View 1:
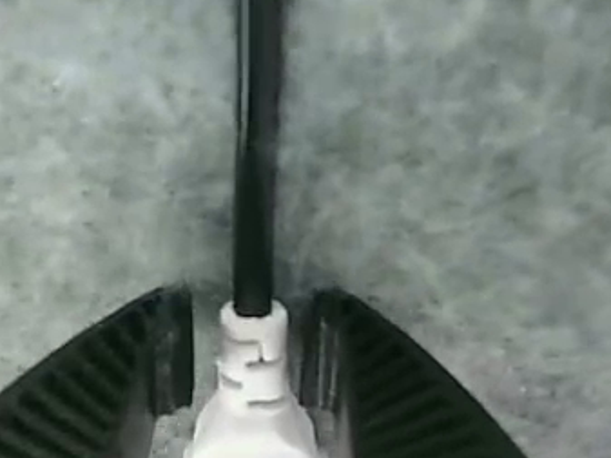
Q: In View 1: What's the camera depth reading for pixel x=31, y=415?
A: around 9.8 centimetres
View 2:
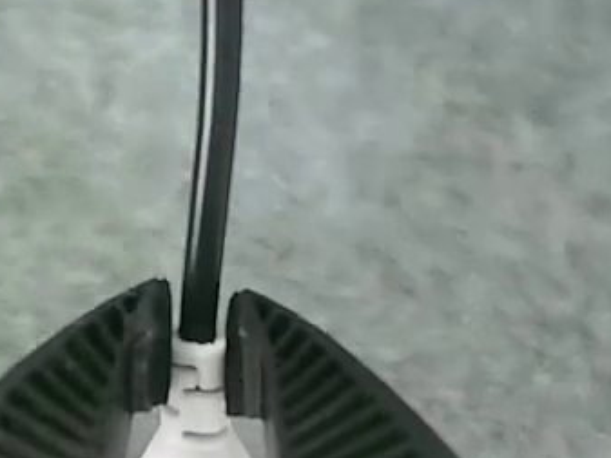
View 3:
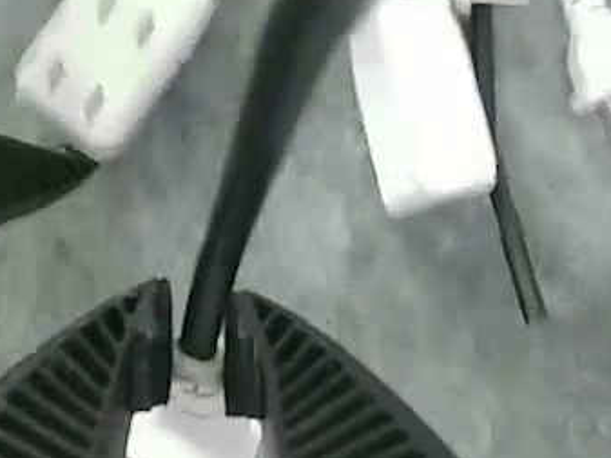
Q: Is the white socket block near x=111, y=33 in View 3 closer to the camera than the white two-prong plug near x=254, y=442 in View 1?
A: no
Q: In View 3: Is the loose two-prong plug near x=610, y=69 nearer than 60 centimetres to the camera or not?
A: yes
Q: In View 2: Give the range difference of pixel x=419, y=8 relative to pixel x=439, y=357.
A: around -4.1 centimetres
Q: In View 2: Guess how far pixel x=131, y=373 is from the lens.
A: around 11.3 centimetres
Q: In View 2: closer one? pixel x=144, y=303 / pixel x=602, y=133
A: pixel x=144, y=303
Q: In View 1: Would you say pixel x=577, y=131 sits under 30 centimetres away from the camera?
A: yes
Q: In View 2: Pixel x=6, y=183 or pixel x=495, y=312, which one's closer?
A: pixel x=6, y=183
